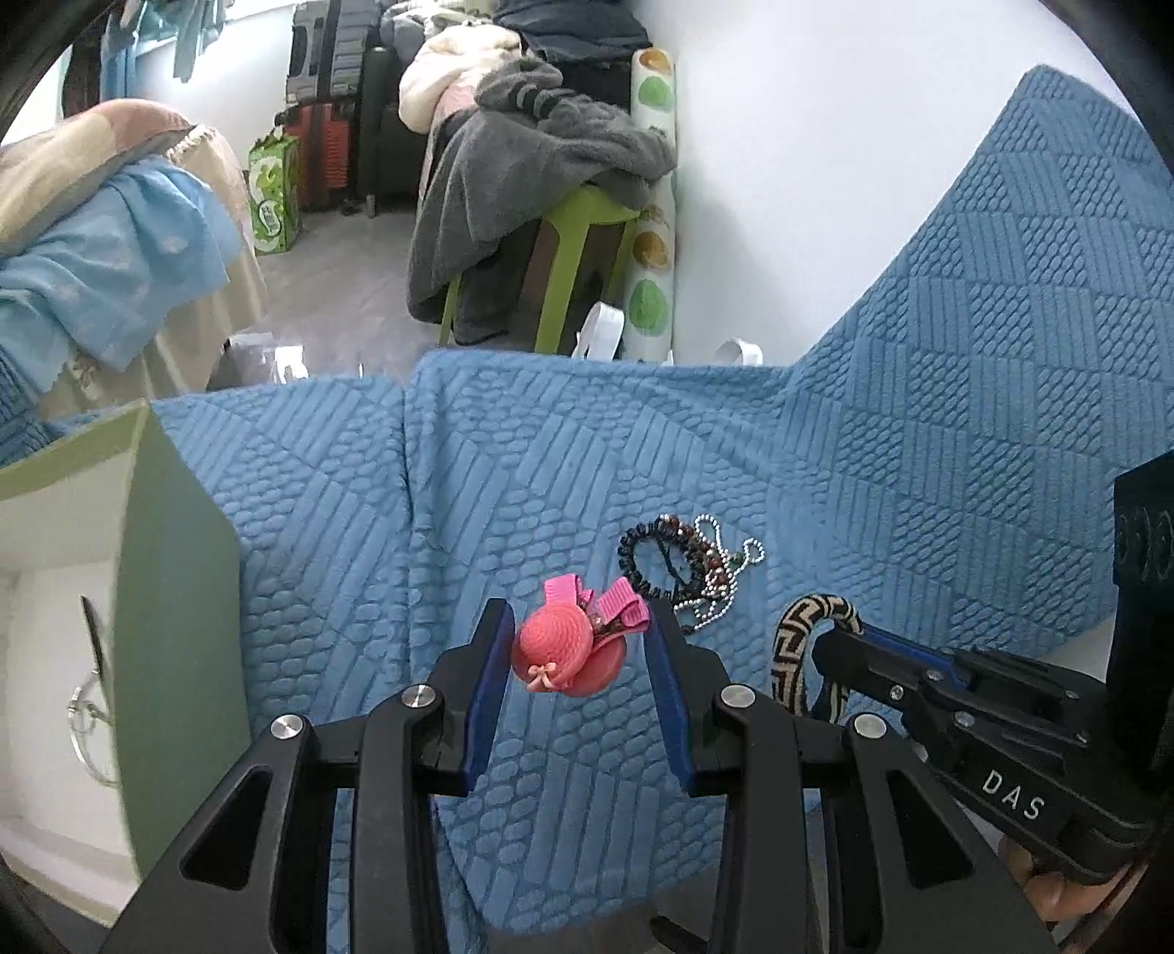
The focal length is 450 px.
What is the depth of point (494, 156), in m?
0.52
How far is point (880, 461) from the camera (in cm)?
32.2
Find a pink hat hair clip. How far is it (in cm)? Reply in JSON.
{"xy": [569, 647], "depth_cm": 10.7}
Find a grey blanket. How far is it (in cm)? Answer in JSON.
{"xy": [536, 140], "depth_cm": 48.2}
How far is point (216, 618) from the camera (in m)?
0.14
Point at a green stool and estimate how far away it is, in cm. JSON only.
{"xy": [588, 207], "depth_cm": 56.3}
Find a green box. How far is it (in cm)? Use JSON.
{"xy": [275, 160], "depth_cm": 76.6}
